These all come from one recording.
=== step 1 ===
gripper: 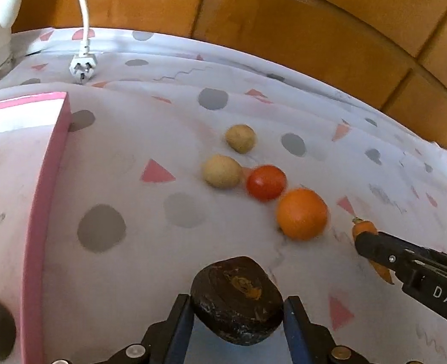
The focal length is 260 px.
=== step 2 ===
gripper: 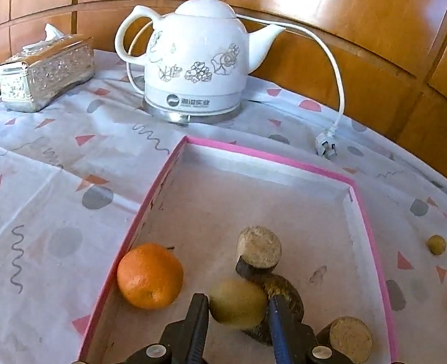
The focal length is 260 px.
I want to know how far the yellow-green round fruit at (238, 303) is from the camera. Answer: 10.7 centimeters
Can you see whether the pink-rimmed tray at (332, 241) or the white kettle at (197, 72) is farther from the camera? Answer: the white kettle
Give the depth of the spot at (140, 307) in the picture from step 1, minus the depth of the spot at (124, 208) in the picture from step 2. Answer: -9.8 centimeters
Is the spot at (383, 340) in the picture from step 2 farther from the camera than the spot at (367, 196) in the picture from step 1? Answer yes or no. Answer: no
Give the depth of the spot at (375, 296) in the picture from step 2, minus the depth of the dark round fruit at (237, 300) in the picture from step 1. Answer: 5.8 centimeters
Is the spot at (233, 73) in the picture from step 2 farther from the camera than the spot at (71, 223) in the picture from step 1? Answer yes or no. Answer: yes
